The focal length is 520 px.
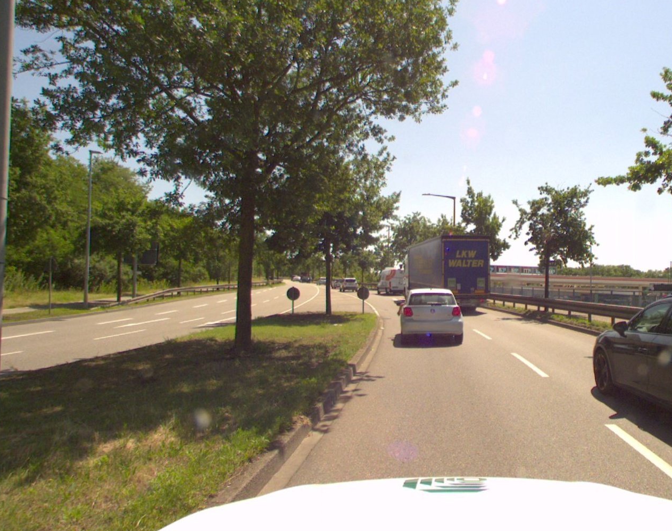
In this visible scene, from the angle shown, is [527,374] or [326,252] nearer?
[527,374]

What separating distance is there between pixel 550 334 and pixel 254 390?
1066 centimetres

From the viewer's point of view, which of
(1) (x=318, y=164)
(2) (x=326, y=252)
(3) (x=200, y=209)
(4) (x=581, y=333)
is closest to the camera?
(1) (x=318, y=164)

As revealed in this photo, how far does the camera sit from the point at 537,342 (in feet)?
41.4

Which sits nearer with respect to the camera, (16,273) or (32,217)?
(32,217)

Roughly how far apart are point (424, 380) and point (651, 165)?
26.2 ft

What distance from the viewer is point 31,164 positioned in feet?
82.3

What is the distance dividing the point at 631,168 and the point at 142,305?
31.6 meters

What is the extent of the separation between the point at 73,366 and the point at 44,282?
3944 centimetres

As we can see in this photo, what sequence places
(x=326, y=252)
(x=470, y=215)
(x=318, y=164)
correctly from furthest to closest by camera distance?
1. (x=470, y=215)
2. (x=326, y=252)
3. (x=318, y=164)

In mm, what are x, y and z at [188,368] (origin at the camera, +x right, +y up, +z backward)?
(-2424, -1772, -9578)

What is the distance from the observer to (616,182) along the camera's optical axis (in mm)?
11964

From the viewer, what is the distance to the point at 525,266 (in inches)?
2567

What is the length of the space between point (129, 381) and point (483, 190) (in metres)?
32.1

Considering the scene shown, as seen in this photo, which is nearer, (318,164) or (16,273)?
(318,164)

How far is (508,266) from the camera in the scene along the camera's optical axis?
215ft

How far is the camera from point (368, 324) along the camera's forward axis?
17605mm

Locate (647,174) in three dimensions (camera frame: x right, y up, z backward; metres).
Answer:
(7.63, 2.21, -11.46)

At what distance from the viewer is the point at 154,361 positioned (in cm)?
1049

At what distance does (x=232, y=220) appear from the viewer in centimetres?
1197

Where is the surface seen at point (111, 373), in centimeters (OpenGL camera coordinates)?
(-351, -175, -928)

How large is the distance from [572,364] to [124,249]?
2955 centimetres

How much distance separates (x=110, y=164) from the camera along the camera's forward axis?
483 inches
